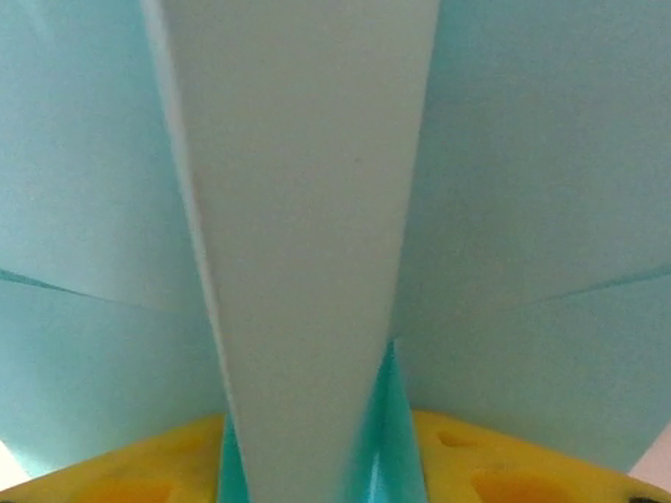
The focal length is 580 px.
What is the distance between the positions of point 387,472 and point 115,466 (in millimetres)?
40

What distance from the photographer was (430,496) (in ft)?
0.228

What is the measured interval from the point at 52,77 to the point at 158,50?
1.7cm

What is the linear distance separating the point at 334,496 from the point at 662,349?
54mm

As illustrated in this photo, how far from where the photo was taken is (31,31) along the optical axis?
0.263 feet

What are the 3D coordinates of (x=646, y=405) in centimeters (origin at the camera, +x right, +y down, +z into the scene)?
(4.6, 2.3, 8.9)

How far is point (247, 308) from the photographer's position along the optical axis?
0.288 ft

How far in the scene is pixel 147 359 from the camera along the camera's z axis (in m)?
0.092

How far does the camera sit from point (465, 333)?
0.088 m

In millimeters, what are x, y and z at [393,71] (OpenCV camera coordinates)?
(8, -25, 79)

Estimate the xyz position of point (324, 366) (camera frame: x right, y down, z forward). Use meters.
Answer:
(-0.002, 0.018, 0.089)

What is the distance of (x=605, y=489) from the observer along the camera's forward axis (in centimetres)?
6.8

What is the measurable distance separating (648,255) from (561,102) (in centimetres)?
2.5

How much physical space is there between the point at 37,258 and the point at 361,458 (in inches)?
2.37

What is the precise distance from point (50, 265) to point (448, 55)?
6.7 centimetres

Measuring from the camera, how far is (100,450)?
9.7 cm

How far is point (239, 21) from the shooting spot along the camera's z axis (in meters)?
0.078

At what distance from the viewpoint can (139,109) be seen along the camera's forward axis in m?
0.082
